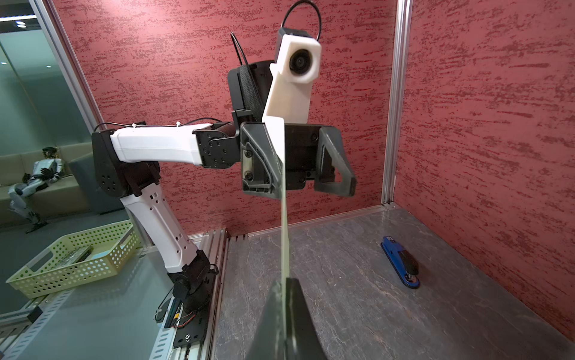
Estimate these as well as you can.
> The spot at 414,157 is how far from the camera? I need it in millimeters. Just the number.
740
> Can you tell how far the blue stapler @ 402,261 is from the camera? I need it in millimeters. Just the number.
545
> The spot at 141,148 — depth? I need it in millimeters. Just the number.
345
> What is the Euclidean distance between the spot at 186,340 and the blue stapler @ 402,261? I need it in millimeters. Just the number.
567
